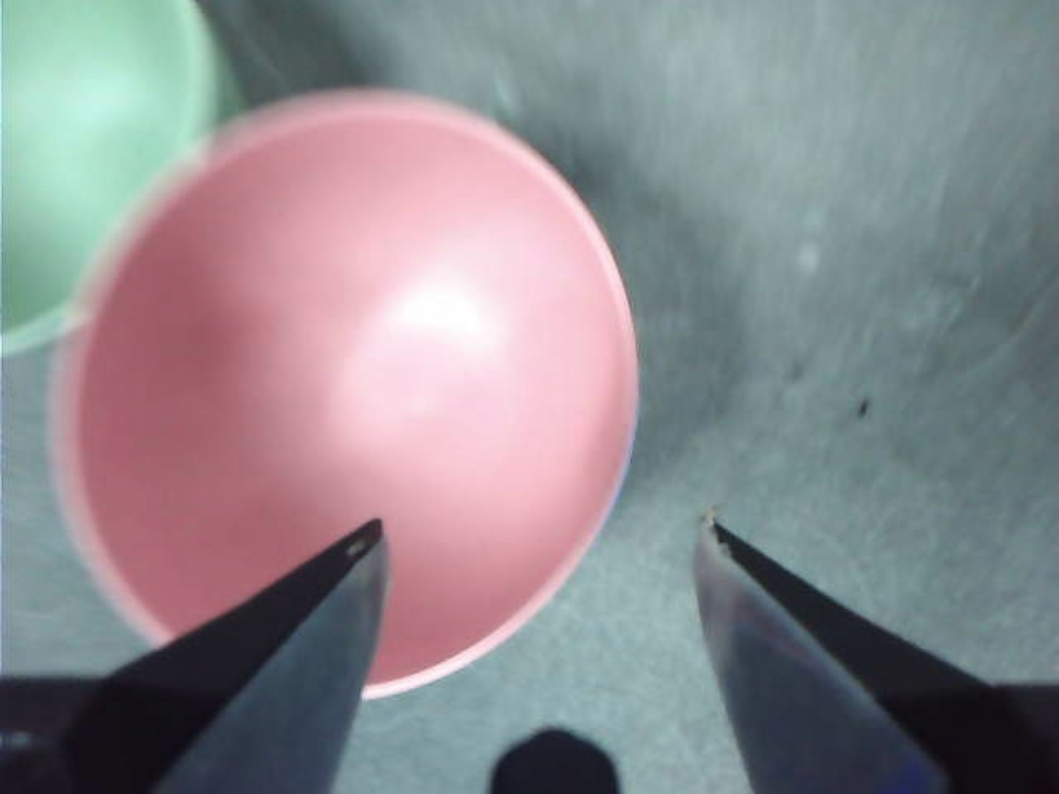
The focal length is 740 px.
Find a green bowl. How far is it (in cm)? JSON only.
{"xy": [116, 83], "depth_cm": 29.1}
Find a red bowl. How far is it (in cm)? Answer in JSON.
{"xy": [366, 318], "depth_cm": 24.9}
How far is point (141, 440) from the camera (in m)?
0.199
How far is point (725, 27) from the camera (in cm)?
26.8
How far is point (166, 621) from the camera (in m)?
0.173
